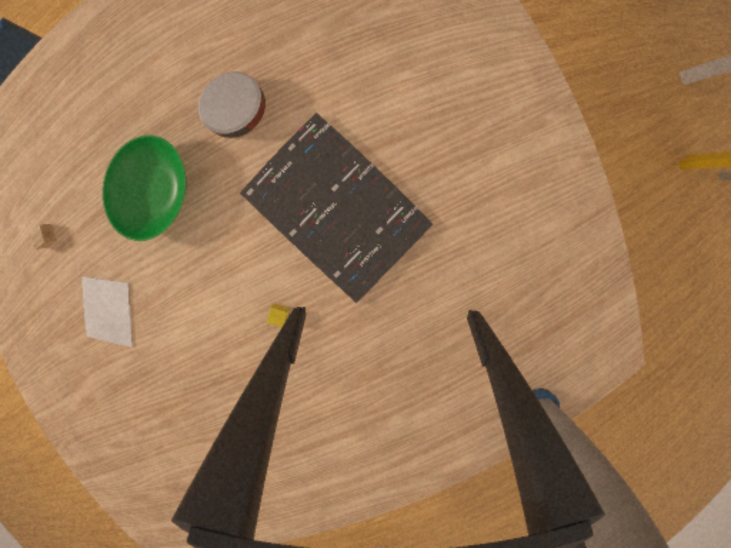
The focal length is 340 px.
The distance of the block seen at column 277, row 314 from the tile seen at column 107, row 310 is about 11 inches.
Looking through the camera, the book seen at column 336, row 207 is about 16 inches away.
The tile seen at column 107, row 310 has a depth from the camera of 17 inches.
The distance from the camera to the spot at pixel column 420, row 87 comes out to 16 inches.
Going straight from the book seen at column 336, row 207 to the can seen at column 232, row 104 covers 7 inches.
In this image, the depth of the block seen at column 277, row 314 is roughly 17 inches.
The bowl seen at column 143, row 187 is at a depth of 16 inches.
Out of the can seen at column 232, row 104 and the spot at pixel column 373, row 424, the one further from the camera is the spot at pixel column 373, row 424.
